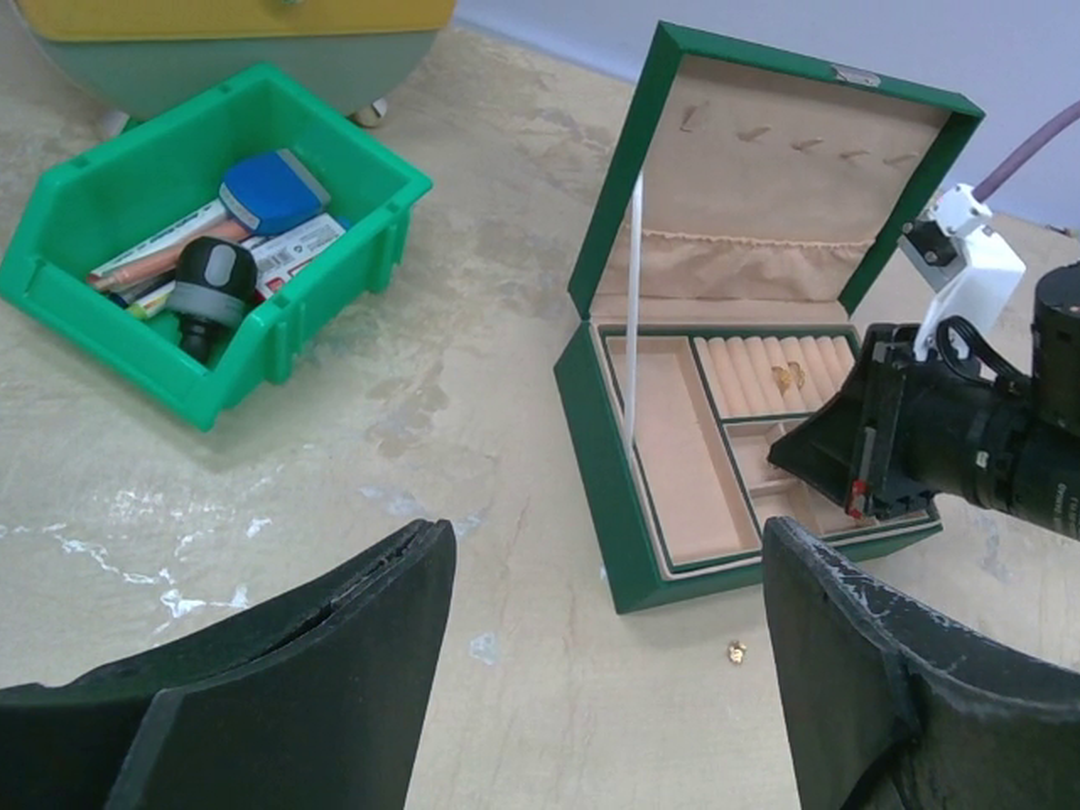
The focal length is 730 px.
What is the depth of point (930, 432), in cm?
34.6
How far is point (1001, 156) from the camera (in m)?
0.84
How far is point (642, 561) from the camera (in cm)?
40.3
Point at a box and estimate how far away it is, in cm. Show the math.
Position in the image: (129, 186)
Edges: (116, 370), (311, 94)
Size in the image = sqrt((311 - 116)^2 + (370 - 94)^2) = 338 px
Physical size: about 18.7 cm
Distance from the camera = focal length * physical size / size in the image = 730 * 18.7 / 338 = 40.4 cm
